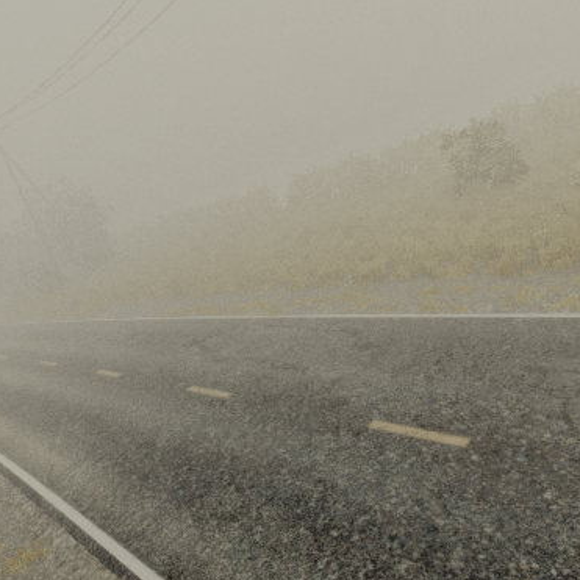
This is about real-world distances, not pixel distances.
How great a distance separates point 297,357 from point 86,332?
12792 millimetres

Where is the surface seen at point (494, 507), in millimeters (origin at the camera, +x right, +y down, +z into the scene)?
(2193, 2356, 5346)

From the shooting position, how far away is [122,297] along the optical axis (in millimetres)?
24675

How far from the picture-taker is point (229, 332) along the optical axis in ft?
45.3

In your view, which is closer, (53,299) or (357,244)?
(357,244)

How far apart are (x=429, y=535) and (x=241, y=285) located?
13895mm

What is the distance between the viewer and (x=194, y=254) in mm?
27925

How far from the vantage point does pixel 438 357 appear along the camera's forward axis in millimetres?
8737

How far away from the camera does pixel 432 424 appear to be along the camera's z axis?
7.01 m

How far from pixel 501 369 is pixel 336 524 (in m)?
3.61

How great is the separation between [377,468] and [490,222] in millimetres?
10112

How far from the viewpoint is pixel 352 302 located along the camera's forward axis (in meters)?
13.2

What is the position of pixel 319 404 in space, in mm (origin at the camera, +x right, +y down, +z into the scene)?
(491, 1984, 8501)

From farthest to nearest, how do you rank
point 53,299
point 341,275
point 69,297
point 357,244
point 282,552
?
1. point 53,299
2. point 69,297
3. point 357,244
4. point 341,275
5. point 282,552

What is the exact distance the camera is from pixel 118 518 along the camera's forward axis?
746 cm

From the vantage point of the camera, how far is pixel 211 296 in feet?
62.2

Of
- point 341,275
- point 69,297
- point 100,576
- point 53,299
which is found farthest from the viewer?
point 53,299

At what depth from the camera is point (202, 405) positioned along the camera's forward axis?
9972mm

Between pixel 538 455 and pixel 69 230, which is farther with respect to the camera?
pixel 69 230

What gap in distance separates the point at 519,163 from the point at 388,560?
15.1 metres

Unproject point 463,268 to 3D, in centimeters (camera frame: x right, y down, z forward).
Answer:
(409, -44, 1264)

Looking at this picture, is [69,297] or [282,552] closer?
[282,552]
